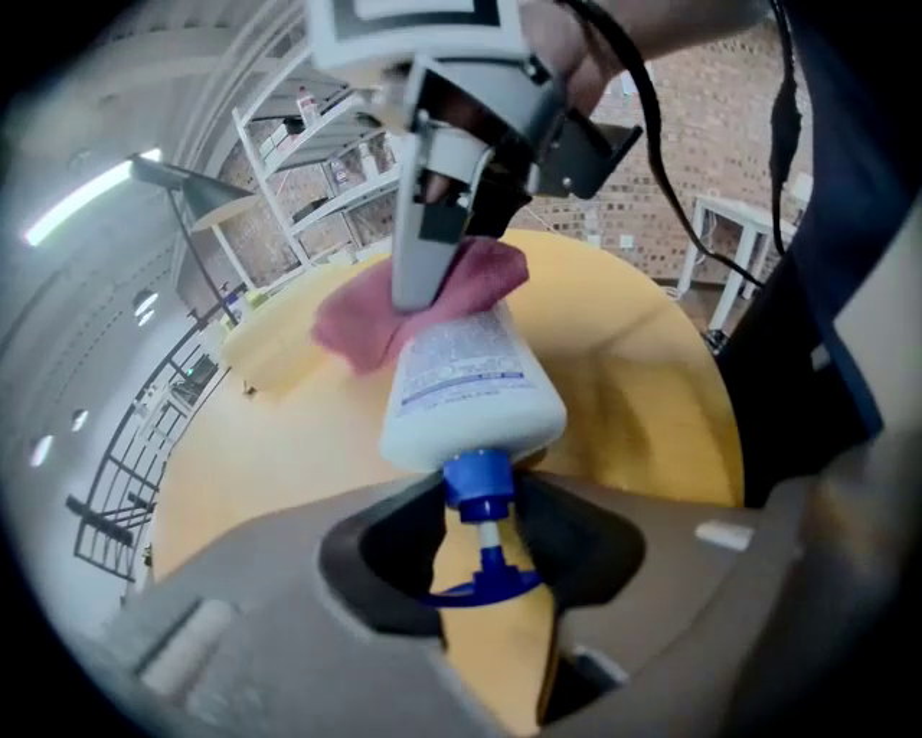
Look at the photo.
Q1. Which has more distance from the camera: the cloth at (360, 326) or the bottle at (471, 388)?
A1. The cloth, by depth.

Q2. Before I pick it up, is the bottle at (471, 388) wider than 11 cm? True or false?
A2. false

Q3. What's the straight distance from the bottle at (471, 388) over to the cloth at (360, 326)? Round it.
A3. That's roughly 9 cm.

